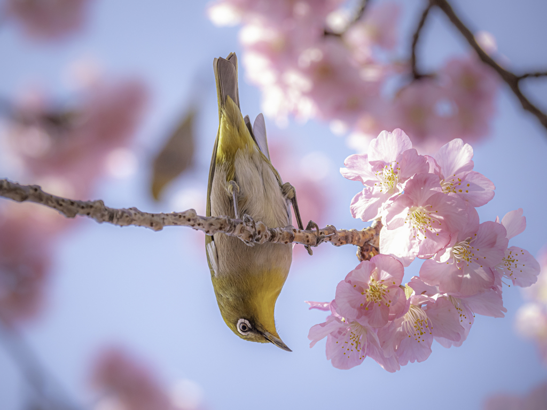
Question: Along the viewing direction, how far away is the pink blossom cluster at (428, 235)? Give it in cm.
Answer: 14

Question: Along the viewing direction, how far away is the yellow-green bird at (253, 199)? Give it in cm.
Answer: 18

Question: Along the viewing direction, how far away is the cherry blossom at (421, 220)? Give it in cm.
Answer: 14

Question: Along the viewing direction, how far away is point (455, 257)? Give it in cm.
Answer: 14

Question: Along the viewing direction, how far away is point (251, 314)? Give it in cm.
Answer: 18

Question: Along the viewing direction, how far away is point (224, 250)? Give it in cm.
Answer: 18

